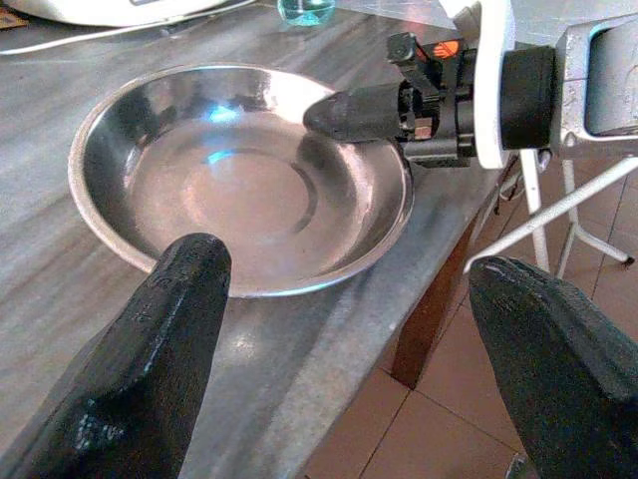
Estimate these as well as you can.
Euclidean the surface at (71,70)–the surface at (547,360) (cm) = 41.5
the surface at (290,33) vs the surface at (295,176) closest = surface at (295,176)
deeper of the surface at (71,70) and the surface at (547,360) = surface at (71,70)
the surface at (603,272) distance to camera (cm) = 111.4
